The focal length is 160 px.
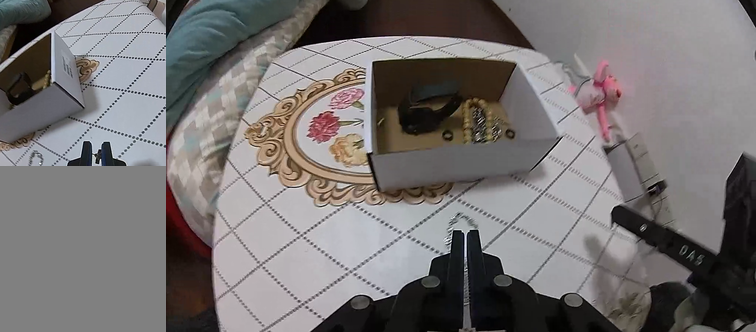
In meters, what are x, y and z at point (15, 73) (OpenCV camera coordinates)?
(-0.136, -0.022, 0.309)

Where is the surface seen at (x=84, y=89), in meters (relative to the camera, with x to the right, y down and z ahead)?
(0.002, 0.010, 0.256)

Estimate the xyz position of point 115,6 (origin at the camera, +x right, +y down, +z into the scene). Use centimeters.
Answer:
(7.2, -18.3, 35.2)

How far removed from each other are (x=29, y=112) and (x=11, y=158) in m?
0.120

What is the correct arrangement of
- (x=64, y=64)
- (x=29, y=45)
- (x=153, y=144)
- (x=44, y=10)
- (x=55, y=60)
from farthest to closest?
(x=44, y=10) → (x=29, y=45) → (x=64, y=64) → (x=55, y=60) → (x=153, y=144)

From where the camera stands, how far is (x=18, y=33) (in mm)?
1338

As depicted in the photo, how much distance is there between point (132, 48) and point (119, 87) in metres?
0.075

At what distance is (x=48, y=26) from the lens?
1611 millimetres

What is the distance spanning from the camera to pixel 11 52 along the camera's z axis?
929mm

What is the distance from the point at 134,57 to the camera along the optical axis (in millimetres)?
240

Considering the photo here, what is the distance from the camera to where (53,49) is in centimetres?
22.5

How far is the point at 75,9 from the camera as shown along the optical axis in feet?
4.991

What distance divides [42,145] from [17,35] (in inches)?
50.68

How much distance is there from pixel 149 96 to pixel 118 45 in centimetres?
11.5

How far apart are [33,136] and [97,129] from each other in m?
0.119

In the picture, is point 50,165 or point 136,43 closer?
point 50,165

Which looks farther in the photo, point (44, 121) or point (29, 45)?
point (29, 45)

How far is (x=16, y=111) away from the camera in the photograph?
0.209 meters

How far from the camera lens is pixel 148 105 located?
18.8cm

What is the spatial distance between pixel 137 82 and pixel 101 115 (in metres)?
0.067

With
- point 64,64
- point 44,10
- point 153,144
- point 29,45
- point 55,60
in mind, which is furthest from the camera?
point 44,10

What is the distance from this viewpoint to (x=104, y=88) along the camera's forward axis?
237 millimetres

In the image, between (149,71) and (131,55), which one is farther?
(131,55)
